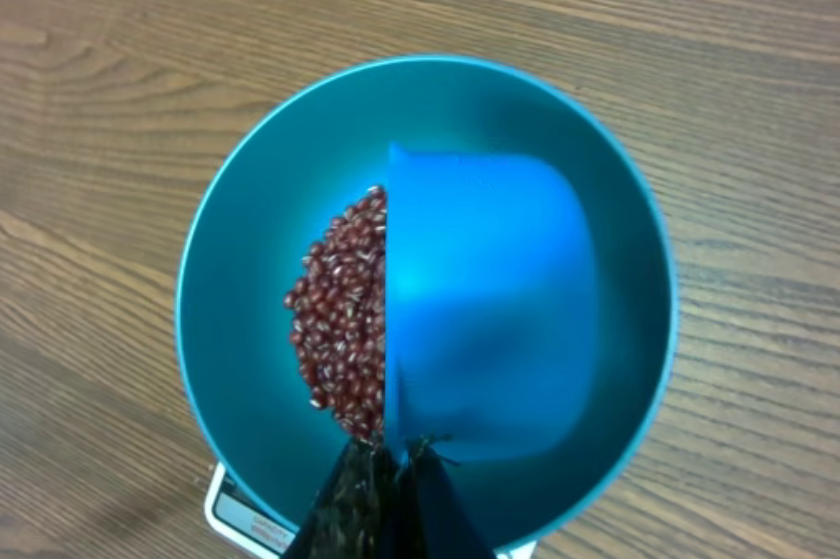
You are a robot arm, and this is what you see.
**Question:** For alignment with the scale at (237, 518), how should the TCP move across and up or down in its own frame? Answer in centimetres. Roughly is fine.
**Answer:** 8 centimetres to the left, then 15 centimetres down

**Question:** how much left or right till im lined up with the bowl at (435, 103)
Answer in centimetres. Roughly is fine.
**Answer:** 1 centimetre to the right

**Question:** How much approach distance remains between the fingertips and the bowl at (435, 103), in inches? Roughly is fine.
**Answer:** 6 inches

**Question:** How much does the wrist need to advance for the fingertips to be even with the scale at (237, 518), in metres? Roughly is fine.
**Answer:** 0.12 metres

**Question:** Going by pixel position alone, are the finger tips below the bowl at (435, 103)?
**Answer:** yes

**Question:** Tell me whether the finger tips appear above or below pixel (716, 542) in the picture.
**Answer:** above

